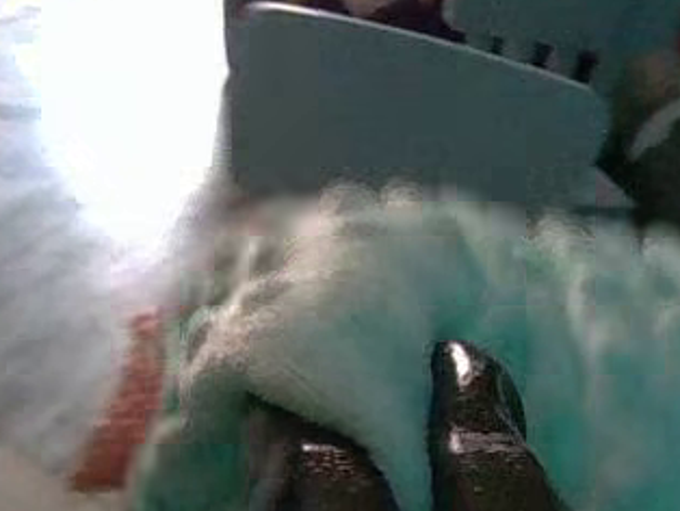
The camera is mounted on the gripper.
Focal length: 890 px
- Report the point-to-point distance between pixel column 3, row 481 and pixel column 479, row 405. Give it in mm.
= 1046
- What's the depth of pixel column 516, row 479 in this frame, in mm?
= 70
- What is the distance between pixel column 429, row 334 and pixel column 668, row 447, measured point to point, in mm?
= 35
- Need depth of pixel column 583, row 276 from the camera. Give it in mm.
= 136
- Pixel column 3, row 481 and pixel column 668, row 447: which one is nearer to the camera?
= pixel column 668, row 447
